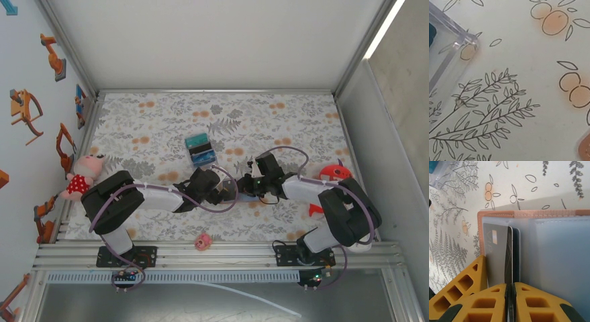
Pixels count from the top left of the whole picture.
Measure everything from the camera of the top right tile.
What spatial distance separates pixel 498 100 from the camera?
135 mm

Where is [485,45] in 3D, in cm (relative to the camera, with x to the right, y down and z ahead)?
(-1.1, -1.6, 14.8)

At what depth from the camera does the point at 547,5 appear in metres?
0.144

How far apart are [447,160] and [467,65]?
0.143 feet

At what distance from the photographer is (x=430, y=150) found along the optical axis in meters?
0.137

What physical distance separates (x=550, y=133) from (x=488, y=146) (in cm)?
2.6

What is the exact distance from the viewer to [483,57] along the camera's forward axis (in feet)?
0.478

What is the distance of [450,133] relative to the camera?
0.448 ft

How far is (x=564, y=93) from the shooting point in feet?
0.412

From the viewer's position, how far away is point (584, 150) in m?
0.113

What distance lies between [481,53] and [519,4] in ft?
0.098

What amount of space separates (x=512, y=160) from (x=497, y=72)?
40mm

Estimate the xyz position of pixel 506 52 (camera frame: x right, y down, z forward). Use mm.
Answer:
(-1, -13, 142)

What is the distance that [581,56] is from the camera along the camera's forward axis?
129mm

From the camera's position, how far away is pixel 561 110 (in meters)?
0.123

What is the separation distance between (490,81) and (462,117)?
0.020 metres

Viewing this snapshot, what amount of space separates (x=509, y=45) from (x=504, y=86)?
20 millimetres

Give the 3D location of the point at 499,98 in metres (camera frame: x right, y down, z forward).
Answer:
(-0.004, 0.008, 0.135)
